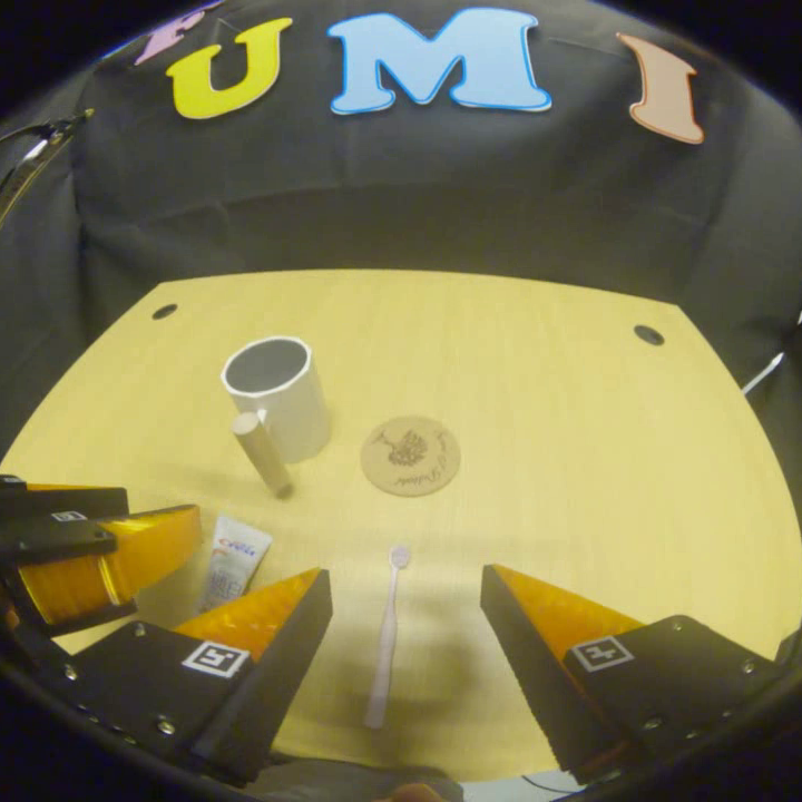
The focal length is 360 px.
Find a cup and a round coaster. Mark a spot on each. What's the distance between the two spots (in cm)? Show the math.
Cup: pixel (270, 371), depth ≈ 32.4 cm
Round coaster: pixel (409, 449), depth ≈ 33.0 cm
Difference in the image plane ≈ 15.7 cm
Depth difference = 33.0 - 32.4 = 0.6 cm
Distance = sqrt(difference in the image plane^2 + depth difference^2) = sqrt(15.7^2 + 0.6^2) = 15.7 cm
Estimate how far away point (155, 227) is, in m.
0.585
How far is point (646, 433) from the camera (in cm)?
33.7
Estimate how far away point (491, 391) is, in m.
0.393
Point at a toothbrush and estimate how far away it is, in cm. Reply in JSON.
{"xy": [399, 555], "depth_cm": 25.7}
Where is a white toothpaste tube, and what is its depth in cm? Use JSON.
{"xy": [241, 544], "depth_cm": 23.2}
